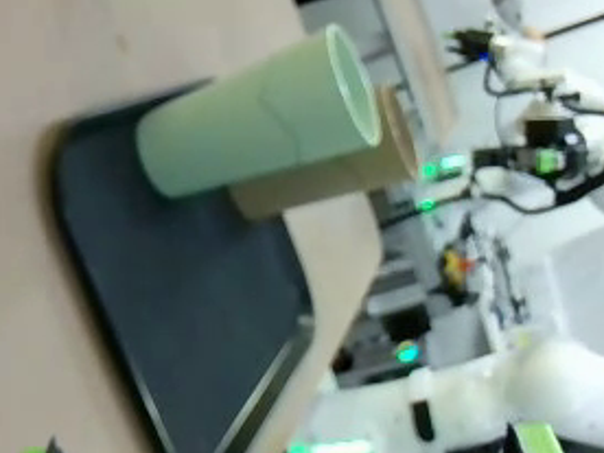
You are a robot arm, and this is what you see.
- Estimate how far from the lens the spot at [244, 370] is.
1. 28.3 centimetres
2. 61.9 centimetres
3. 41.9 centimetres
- 2
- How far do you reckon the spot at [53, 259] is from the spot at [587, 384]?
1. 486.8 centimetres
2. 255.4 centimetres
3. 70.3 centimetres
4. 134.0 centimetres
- 3
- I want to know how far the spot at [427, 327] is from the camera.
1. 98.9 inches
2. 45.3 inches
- 1
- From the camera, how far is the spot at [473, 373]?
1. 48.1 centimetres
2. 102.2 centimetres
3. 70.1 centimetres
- 2
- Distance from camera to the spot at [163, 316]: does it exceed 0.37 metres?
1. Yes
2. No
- 1
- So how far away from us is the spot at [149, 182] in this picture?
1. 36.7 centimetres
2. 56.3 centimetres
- 2
